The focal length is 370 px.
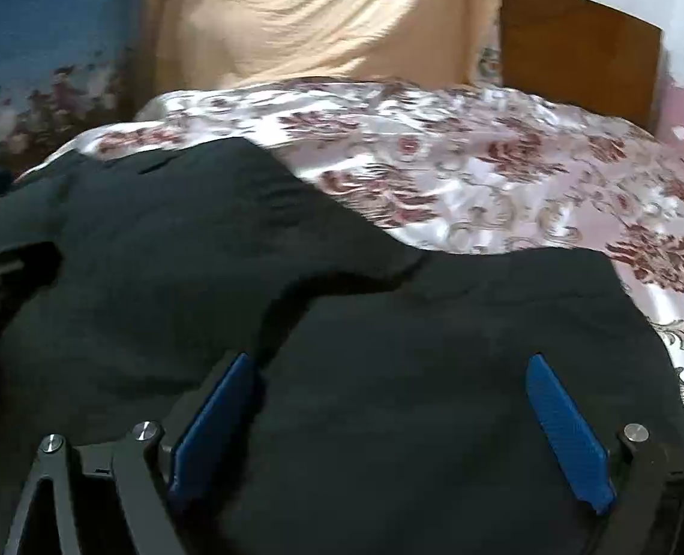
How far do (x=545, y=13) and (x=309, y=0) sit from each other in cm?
89.2

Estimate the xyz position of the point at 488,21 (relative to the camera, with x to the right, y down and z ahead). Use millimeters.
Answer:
(520, -957, 1054)

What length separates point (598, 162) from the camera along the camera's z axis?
1.909 ft

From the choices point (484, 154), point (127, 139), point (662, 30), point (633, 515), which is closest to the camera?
point (633, 515)

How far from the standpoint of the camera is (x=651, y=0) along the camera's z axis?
764 millimetres

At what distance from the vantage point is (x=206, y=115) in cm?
55.5

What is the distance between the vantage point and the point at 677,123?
2.860 feet

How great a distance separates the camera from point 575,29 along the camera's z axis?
0.964m

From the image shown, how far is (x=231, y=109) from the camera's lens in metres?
0.595

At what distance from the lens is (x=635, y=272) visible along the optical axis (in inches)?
13.03

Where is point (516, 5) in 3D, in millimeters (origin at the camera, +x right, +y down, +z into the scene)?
(636, -1040, 1008)

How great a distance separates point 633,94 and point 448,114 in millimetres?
945

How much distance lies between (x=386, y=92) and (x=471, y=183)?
1.869 feet

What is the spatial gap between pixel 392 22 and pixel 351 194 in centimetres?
82.3

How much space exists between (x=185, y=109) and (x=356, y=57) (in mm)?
590

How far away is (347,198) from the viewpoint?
1.404ft

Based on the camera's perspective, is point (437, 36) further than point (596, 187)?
Yes

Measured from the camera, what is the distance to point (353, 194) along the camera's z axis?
0.436m

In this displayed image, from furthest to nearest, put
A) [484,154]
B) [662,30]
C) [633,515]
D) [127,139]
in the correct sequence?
[662,30] → [484,154] → [127,139] → [633,515]

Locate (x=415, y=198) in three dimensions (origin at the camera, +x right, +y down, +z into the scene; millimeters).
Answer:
(89, -96, 436)

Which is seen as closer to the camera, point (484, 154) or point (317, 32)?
point (484, 154)

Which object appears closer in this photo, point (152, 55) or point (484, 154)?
point (484, 154)

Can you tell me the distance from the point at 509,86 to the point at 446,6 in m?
0.402
